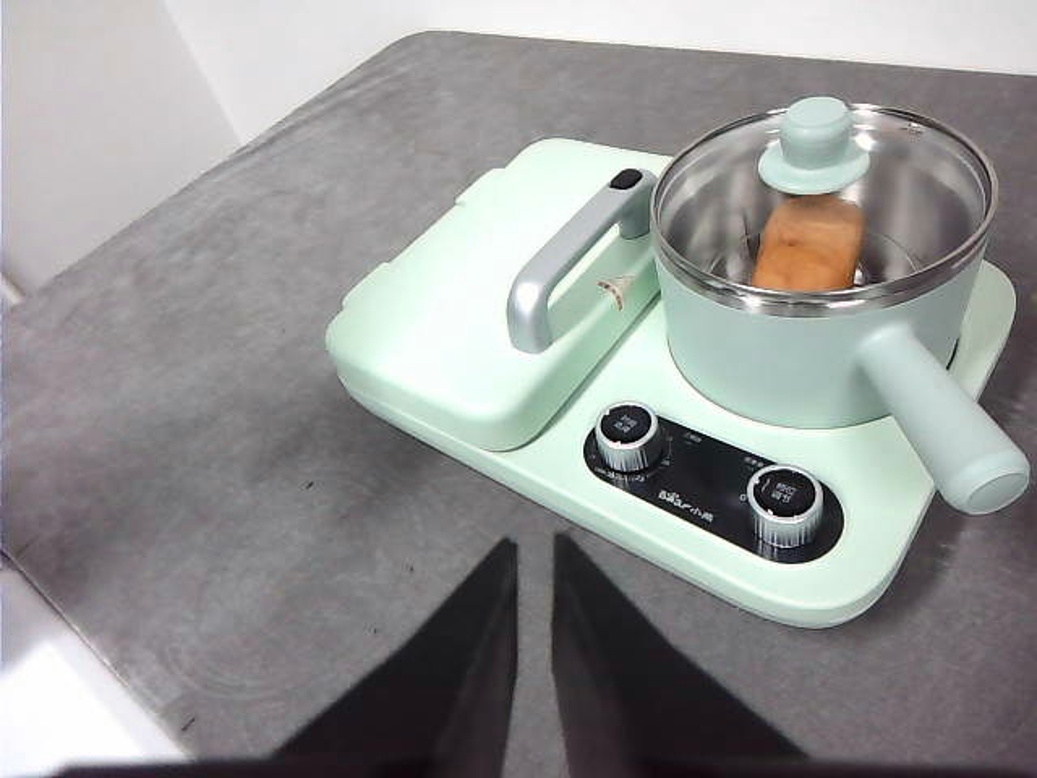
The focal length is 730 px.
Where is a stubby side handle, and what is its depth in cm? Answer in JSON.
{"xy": [940, 427], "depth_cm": 28.6}
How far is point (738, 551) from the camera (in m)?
0.34
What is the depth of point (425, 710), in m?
0.07
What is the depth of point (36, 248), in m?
1.36
